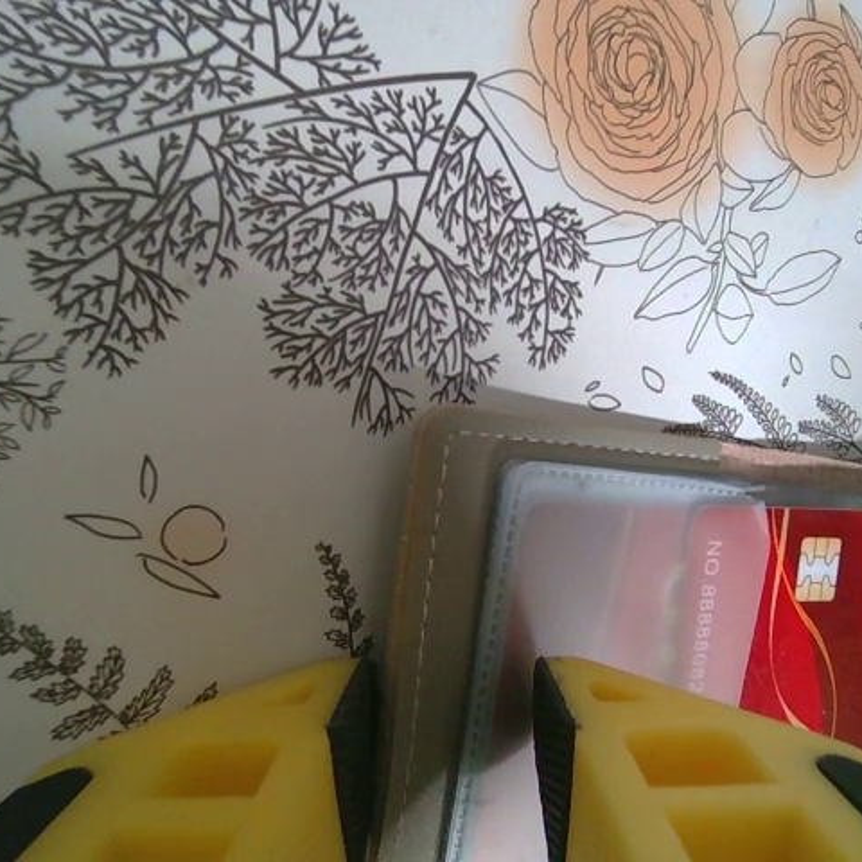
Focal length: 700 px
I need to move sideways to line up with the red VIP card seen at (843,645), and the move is 6.7 cm right.
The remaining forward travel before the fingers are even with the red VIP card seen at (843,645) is 2.2 cm.
